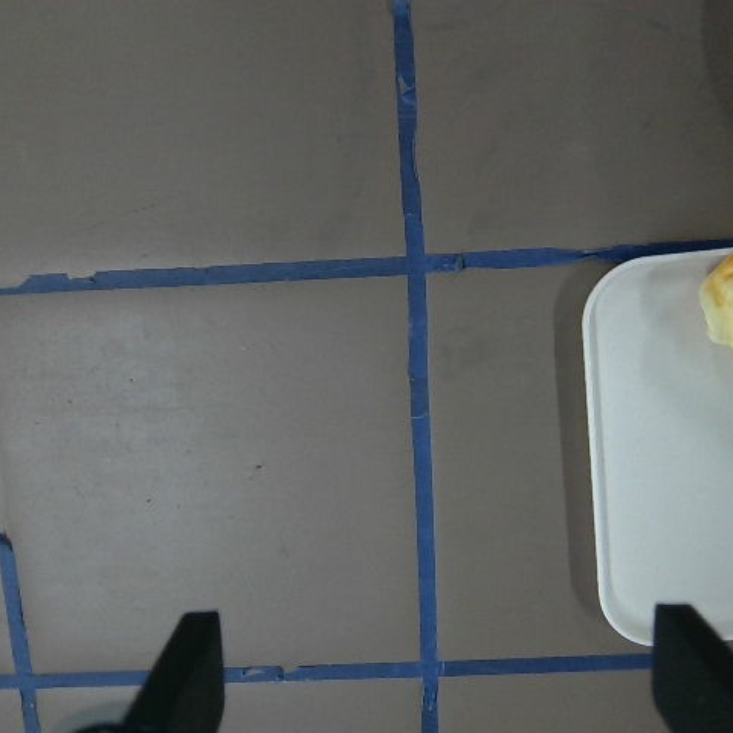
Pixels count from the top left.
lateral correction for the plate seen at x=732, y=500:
Right.
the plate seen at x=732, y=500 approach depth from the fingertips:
23.5 centimetres.
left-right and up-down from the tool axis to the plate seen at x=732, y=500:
18.6 centimetres right, then 3.9 centimetres down.
